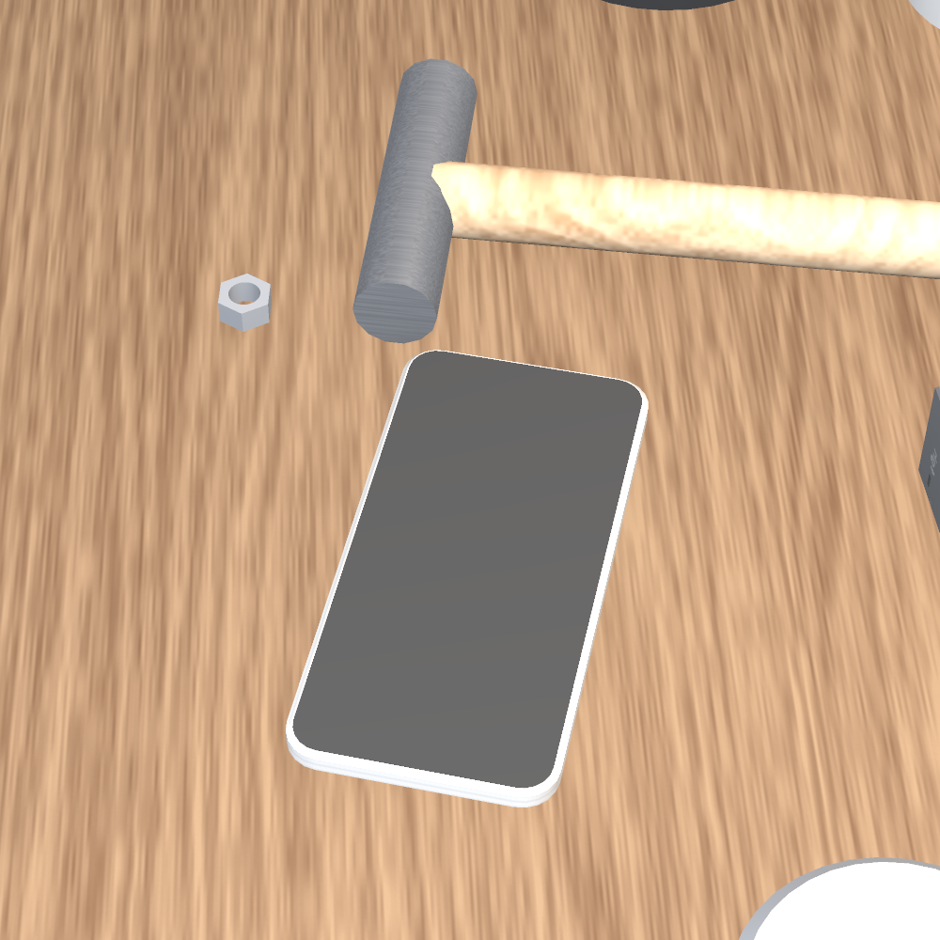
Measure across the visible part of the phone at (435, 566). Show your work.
True size ~ 7.8 cm
Opposite edges: (345, 545), (602, 606)
Apparent size = sqrt((602 - 345)**2 + (606 - 545)**2) = 264 px
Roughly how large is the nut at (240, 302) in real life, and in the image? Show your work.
True size ~ 1.7 cm
Opposite edges: (218, 302), (271, 302)
Apparent size = 271 - 218 = 53 px
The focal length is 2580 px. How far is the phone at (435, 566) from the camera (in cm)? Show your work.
Distance from the camera = focal length * true size / apparent size = 2580 * 7.8 / 264 = 76.2 cm
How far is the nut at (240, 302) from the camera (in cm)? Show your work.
Distance from the camera = focal length * true size / apparent size = 2580 * 1.7 / 53 = 82.8 cm
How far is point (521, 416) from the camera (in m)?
0.796
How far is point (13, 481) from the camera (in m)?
0.788
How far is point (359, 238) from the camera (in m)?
0.860
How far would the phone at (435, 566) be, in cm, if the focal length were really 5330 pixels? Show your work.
Distance from the camera = focal length * true size / apparent size = 5330 * 7.8 / 264 = 157.5 cm
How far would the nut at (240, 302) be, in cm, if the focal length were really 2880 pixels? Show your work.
Distance from the camera = focal length * true size / apparent size = 2880 * 1.7 / 53 = 92.4 cm
